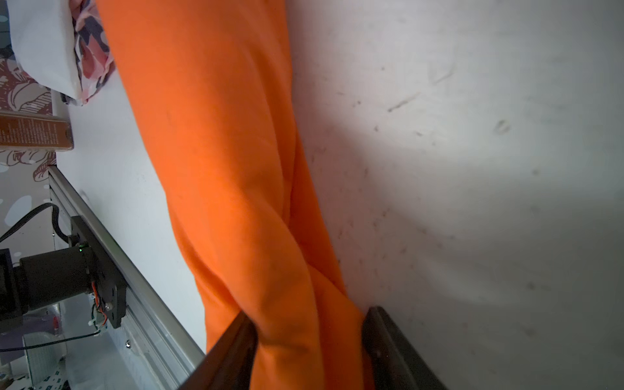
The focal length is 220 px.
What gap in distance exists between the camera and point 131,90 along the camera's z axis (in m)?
0.084

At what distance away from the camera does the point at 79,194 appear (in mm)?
346

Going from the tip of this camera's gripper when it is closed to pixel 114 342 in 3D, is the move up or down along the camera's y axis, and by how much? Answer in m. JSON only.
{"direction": "down", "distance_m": 0.147}

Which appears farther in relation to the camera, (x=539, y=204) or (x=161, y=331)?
(x=161, y=331)

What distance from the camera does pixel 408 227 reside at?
0.083 metres

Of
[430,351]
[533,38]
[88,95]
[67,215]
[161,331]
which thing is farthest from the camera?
[67,215]

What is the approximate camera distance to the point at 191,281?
179 millimetres

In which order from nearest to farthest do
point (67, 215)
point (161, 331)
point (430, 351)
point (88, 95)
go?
point (430, 351) < point (161, 331) < point (88, 95) < point (67, 215)

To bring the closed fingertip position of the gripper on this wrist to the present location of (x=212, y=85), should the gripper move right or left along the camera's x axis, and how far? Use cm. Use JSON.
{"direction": "left", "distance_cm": 3.2}

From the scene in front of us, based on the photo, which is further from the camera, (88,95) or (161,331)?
(88,95)

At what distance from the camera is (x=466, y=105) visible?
69mm

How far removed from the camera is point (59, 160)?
0.395 metres

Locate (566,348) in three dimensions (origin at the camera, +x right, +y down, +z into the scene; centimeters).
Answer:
(7.4, 4.2, 6.3)

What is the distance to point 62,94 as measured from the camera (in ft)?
1.070

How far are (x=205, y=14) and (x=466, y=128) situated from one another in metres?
0.089

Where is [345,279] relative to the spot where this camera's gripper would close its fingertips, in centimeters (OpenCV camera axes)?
(1.5, -1.4, 0.6)

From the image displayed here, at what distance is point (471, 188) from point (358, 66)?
0.057 m

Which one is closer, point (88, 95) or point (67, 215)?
point (88, 95)

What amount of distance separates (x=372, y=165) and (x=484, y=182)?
36 millimetres

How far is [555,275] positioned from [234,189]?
0.324 feet

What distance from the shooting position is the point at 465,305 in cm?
7.6

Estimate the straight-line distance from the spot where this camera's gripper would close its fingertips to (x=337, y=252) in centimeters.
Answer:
2.8

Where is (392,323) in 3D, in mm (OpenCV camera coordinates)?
(30, 45, 81)

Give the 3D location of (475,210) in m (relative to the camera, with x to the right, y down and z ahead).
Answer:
(0.053, 0.005, 0.071)

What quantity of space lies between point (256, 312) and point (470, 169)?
0.081 meters

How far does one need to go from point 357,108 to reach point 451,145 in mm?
36

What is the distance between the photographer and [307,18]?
0.305 feet
